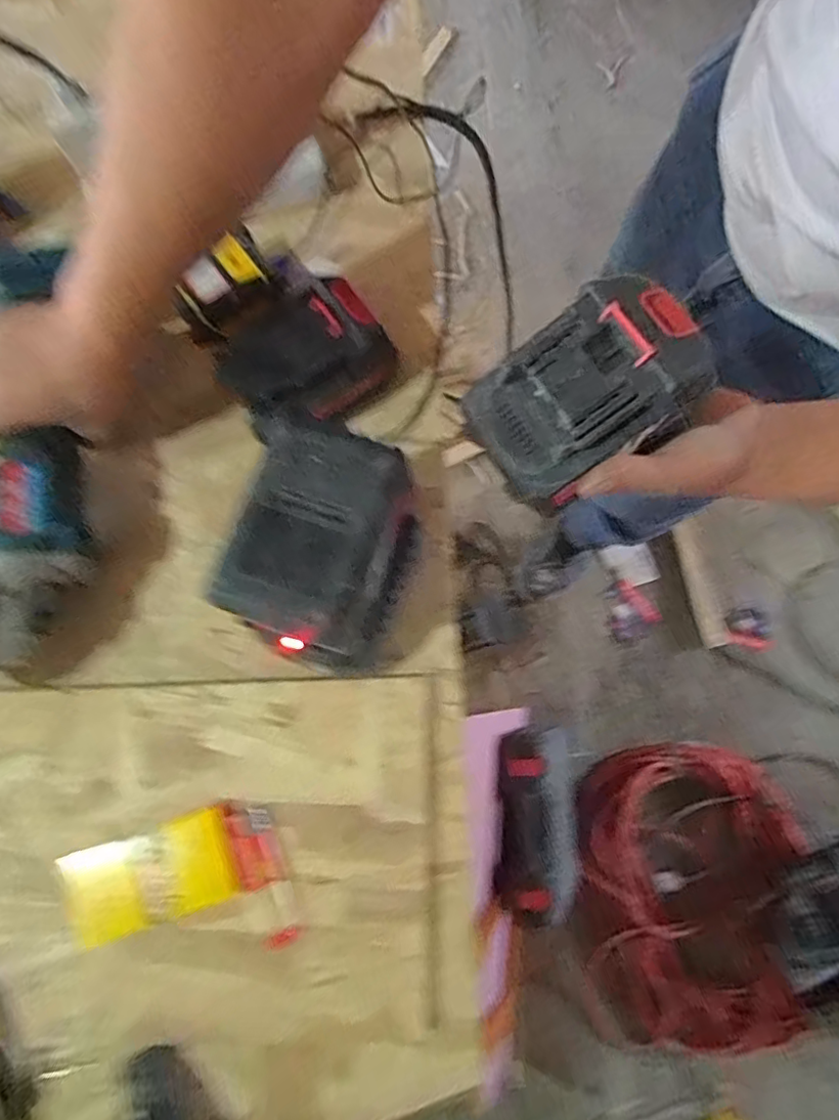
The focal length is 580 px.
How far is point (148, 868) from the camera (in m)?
0.359
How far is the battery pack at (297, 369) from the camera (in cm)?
42.2
